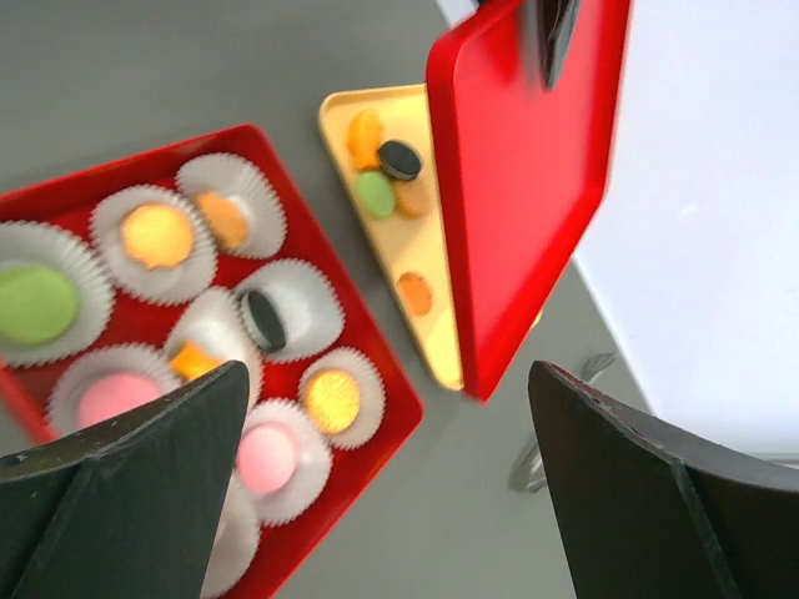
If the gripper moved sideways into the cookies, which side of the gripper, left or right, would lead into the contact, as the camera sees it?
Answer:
left
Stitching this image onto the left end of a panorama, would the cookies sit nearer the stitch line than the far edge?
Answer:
no
